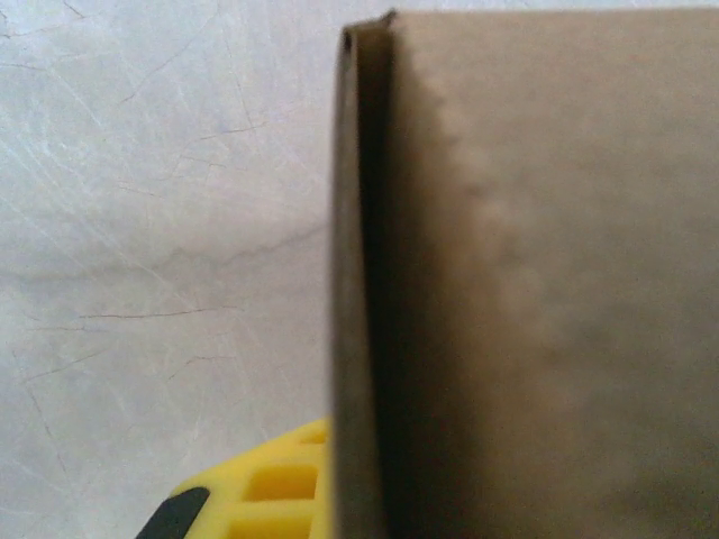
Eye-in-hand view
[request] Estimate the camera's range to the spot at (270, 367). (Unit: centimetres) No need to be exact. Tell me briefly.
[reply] The spot at (270, 367) is at a depth of 15cm.
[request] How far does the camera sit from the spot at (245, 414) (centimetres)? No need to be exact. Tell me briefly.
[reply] The camera sees the spot at (245, 414) at a depth of 14cm.
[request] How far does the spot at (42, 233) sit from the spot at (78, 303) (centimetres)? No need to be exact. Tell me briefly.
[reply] From the spot at (78, 303) to the spot at (42, 233) it is 2cm.
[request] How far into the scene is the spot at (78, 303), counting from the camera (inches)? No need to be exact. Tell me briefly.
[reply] The spot at (78, 303) has a depth from the camera of 5in.
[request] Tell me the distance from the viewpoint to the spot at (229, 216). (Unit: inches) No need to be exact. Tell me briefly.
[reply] The distance between the lens and the spot at (229, 216) is 5in.
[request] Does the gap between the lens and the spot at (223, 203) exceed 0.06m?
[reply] yes
